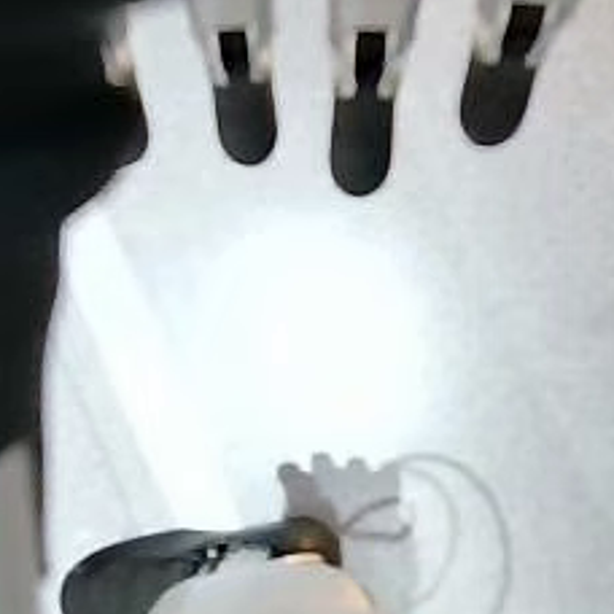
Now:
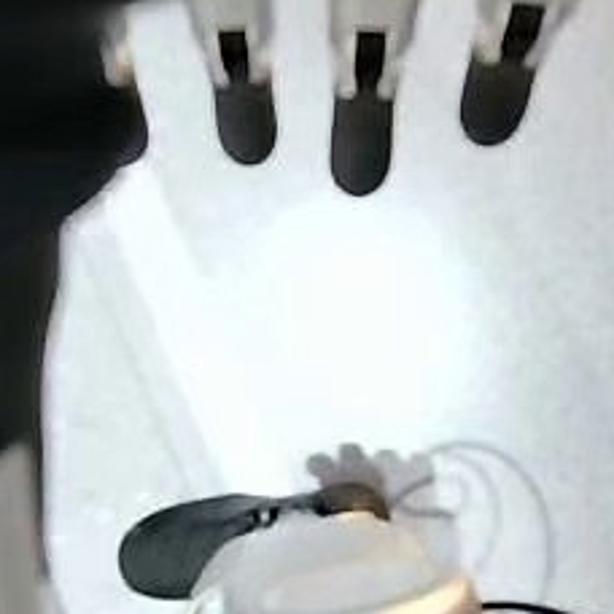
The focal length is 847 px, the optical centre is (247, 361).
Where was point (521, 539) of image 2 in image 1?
[470, 571]
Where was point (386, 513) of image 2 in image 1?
[336, 547]
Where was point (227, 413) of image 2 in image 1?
[174, 445]
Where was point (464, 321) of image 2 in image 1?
[413, 352]
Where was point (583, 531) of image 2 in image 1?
[531, 563]
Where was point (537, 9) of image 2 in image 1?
on the gripper
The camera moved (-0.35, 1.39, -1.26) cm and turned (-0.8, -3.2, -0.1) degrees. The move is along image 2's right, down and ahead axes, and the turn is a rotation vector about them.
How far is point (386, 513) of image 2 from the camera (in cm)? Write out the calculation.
Same point in image 1: (336, 547)
Lens distortion: small
Without the rotation = (336, 547) rotated by (0.8, 3.2, 0.1) degrees = (384, 536)
Disparity in y = 536 − 513 = 23 px
Pixels from centre = 536 − 361 = 175 px
Depth = (focal length × move down − pixels from centre × move ahead) / disparity = (847 × 1.39 − 175 × (-1.26)) / 23 = (1177.33 − (-220.5)) / 23 = 1397.83 / 23 = 60.8 cm
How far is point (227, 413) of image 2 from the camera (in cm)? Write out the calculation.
Same point in image 1: (174, 445)
Lens distortion: small
Without the rotation = (174, 445) rotated by (0.8, 3.2, 0.1) degrees = (221, 433)
Disparity in y = 433 − 413 = 20 px
Pixels from centre = 433 − 361 = 72 px
Depth = (focal length × move down − pixels from centre × move ahead) / disparity = (847 × 1.39 − 72 × (-1.26)) / 20 = (1177.33 − (-90.72)) / 20 = 1268.05 / 20 = 63.4 cm
